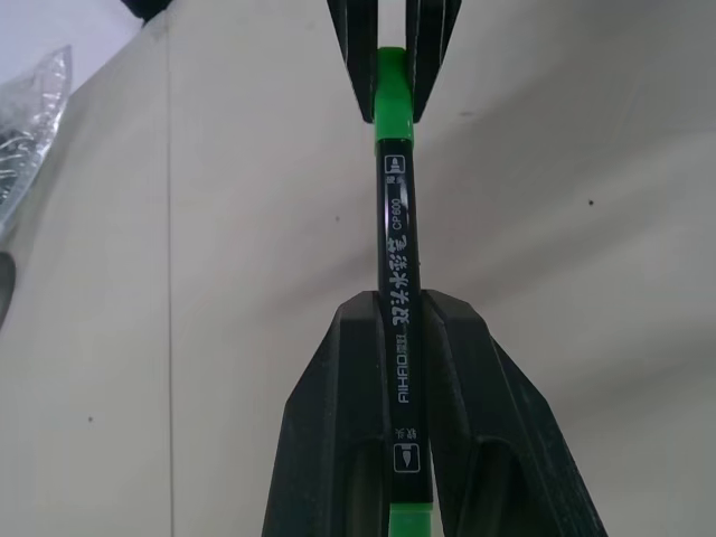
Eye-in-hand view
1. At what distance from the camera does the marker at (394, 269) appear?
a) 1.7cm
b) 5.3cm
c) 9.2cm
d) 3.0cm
c
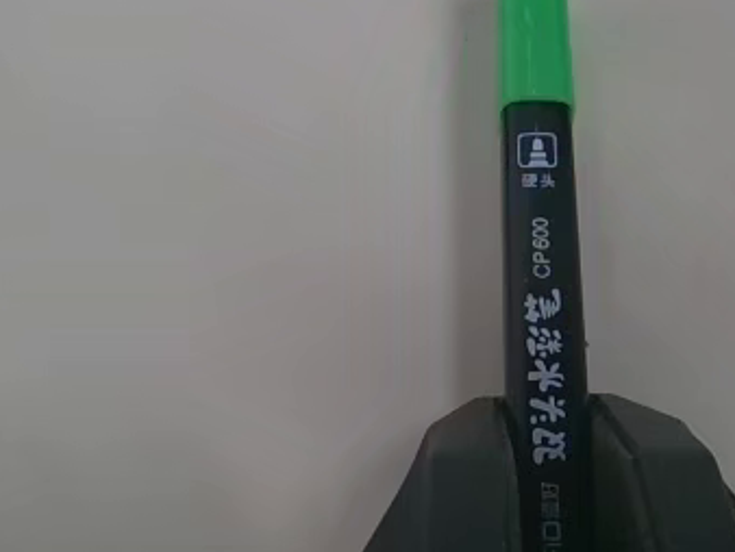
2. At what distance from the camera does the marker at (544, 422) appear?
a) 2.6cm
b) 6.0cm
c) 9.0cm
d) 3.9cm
c
